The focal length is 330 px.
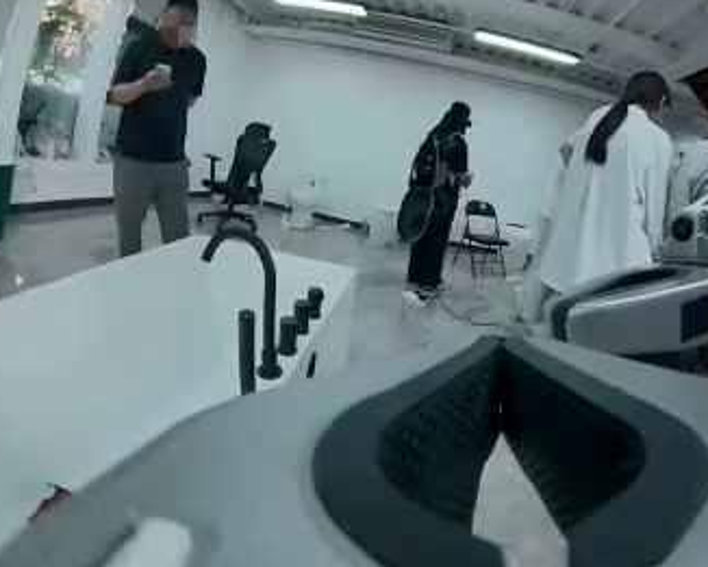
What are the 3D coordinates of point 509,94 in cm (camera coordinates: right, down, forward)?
(191.7, -245.4, 345.5)

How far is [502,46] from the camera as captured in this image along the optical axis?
122.27 inches

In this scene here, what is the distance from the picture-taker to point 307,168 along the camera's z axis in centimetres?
457.3

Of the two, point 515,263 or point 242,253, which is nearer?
point 242,253

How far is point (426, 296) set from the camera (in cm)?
273.8

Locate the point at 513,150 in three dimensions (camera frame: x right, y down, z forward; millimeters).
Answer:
(2028, -1699, 3689)

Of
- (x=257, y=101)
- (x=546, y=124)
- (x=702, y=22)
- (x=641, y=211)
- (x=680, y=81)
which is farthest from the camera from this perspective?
(x=257, y=101)

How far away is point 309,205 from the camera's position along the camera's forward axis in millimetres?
4203

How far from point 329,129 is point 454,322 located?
10.726 ft

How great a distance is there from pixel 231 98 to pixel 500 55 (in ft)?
12.772

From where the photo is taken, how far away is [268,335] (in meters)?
0.731

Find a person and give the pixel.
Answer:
(153, 120)

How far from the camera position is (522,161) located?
370.1 cm

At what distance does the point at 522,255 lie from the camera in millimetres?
3675

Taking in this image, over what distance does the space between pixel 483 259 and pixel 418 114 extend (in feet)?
6.965

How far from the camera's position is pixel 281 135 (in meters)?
4.524

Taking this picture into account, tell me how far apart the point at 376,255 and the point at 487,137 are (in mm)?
2123
